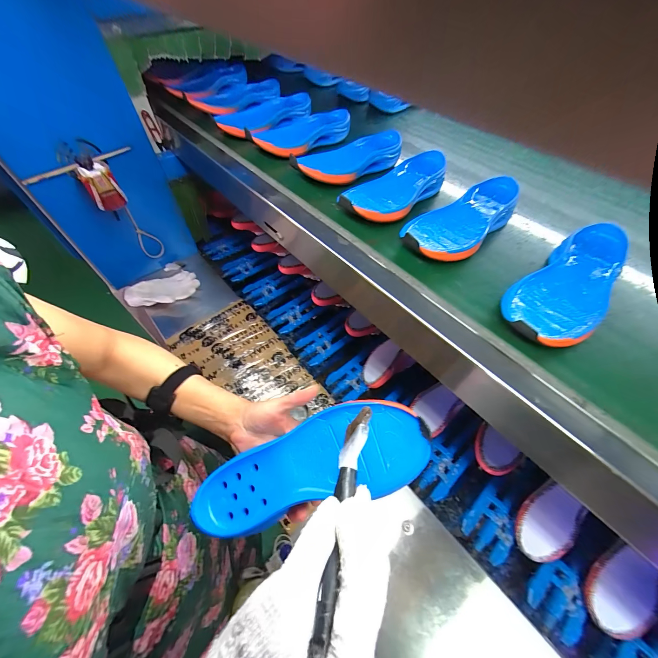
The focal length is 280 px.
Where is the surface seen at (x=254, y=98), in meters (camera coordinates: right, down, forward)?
(-0.186, -0.576, 0.707)

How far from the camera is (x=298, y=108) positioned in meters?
0.642

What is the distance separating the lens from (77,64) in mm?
666

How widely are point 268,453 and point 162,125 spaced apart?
0.847 m

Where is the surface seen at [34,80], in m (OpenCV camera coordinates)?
(-0.764, -0.644, 0.733)

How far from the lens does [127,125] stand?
0.722 metres

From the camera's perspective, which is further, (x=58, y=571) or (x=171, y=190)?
(x=171, y=190)

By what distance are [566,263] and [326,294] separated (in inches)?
19.93

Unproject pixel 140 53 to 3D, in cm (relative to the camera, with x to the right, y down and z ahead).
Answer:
(-41.4, -60.6, 62.2)

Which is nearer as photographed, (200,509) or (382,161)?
(200,509)

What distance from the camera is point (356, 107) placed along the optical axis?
2.498 feet

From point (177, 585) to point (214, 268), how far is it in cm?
84.0

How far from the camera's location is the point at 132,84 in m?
0.654

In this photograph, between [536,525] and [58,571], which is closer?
[58,571]

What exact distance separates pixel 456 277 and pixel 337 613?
0.382 m

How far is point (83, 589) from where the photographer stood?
0.182m

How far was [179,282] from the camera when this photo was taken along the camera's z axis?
0.868 m

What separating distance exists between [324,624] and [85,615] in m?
0.155

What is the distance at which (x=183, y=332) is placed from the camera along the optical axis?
779mm

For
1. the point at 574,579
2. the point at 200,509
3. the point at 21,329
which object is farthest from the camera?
the point at 574,579

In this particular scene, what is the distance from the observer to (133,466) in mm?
247

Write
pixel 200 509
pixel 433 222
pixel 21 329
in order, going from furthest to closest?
1. pixel 433 222
2. pixel 200 509
3. pixel 21 329
